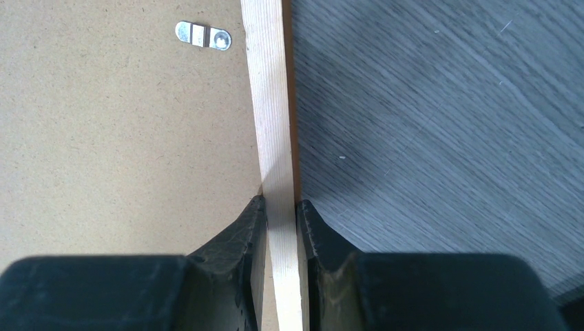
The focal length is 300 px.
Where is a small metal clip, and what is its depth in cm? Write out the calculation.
Location: (209, 37)
Opposite edges: (175, 30), (231, 42)
Apparent size = √((231 − 175)² + (42 − 30)²) = 57 px
Physical size ≈ 2.3 cm
Depth = focal length × physical size ÷ apparent size = 300 × 2.3 ÷ 57 = 12.1 cm
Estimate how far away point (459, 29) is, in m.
0.112
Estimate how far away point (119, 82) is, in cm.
13.4
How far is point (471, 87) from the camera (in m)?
0.120
